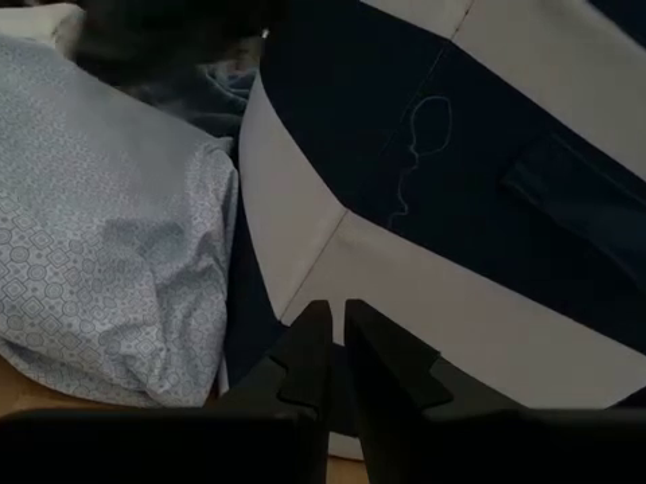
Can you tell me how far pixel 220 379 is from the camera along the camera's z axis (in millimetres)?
248

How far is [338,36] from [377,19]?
0.030 m

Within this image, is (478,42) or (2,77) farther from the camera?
(2,77)

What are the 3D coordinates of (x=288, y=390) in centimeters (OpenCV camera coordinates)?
(-0.5, 2.1, 6.2)

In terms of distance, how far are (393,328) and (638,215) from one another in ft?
0.482

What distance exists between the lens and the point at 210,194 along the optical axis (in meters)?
0.274

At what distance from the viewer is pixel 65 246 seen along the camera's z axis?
196 millimetres

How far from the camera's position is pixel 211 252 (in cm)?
26.0

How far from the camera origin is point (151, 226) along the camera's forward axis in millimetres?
277

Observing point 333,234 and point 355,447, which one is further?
point 355,447

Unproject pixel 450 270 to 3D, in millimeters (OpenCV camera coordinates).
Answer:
(54, 13, 191)

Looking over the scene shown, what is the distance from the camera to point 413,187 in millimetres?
166

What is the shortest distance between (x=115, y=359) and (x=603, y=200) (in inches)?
8.60

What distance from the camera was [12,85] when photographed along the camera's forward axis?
0.270 m

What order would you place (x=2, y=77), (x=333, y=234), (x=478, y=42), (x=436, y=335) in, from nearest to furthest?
(x=478, y=42) < (x=333, y=234) < (x=436, y=335) < (x=2, y=77)

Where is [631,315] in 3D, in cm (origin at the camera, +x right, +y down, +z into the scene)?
(14.6, 3.5, 21.5)

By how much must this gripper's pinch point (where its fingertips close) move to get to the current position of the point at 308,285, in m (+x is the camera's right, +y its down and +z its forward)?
(-0.010, 0.000, 0.084)

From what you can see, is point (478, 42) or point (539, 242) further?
point (539, 242)

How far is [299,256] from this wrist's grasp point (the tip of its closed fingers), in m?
0.083

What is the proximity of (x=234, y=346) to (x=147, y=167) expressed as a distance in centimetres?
19.4

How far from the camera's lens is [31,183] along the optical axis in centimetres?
21.8

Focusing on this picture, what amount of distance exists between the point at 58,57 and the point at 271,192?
0.244m

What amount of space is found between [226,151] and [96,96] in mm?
121

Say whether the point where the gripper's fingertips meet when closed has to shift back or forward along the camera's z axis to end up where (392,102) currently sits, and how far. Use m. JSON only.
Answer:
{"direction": "forward", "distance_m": 0.045}

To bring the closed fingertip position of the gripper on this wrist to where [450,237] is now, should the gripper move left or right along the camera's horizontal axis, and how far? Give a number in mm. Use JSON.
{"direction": "right", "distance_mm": 48}

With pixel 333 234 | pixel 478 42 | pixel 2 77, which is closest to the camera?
pixel 478 42

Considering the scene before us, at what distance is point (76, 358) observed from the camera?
18.9 centimetres
